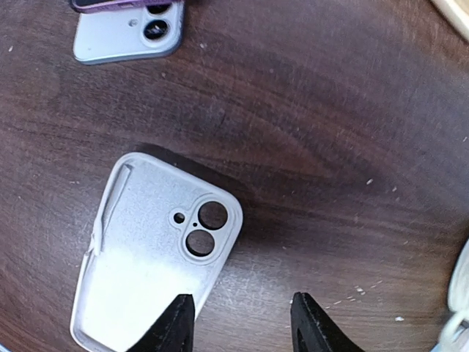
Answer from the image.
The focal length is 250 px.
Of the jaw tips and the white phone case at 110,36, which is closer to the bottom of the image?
The jaw tips.

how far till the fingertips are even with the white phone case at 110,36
Approx. 8.0 cm.

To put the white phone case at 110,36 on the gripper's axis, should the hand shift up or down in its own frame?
Up.

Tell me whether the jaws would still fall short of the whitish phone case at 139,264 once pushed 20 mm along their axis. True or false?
True.

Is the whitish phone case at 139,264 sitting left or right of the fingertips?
Left.

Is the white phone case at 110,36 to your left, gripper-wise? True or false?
True.

